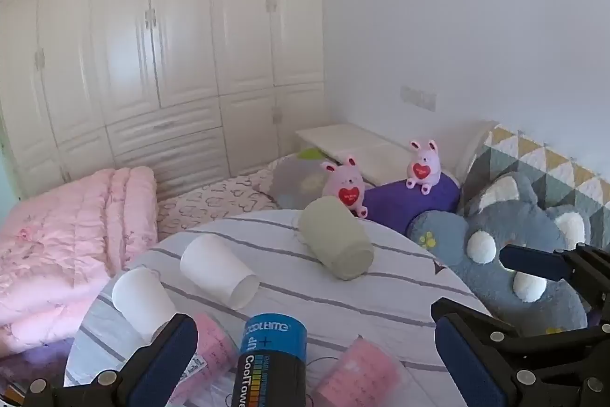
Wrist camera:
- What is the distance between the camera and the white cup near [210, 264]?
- 327 millimeters or so.
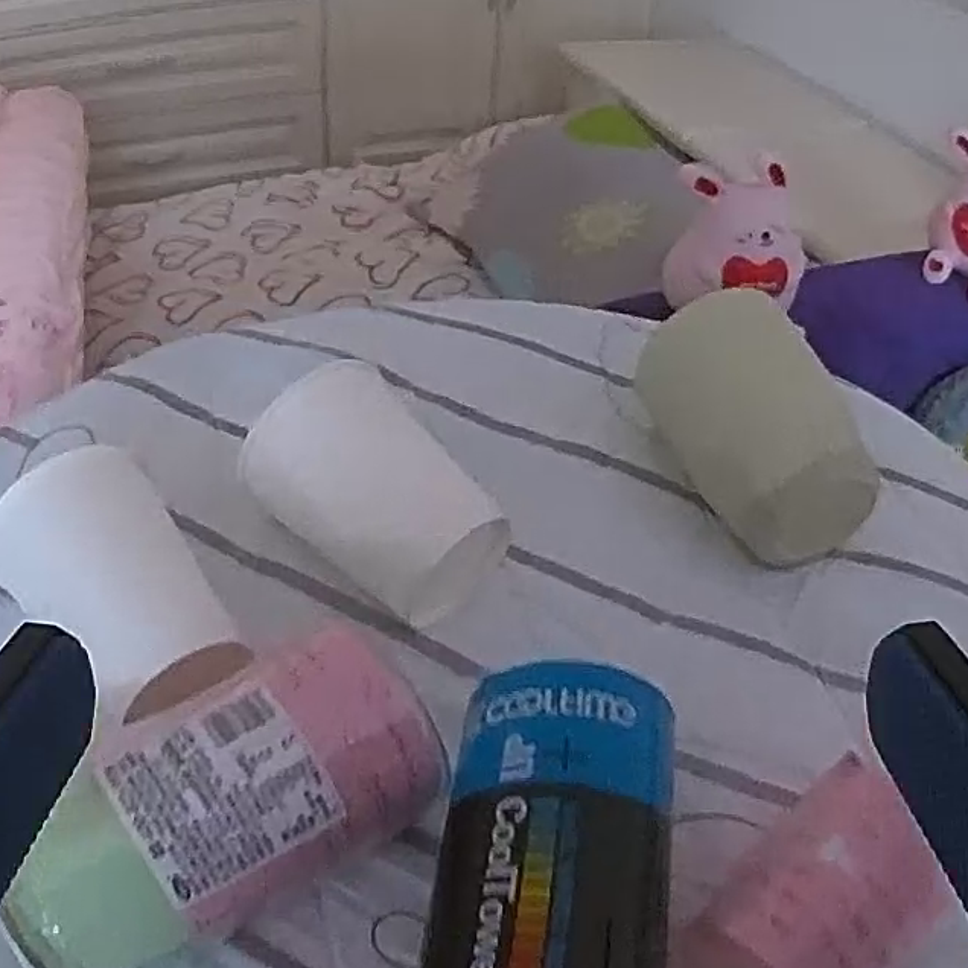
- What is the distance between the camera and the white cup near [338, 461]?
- 327 millimeters or so.
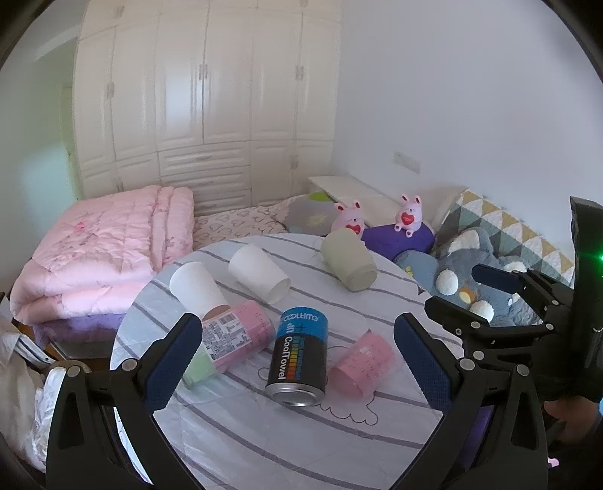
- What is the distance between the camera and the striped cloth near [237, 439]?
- 180 millimeters or so.
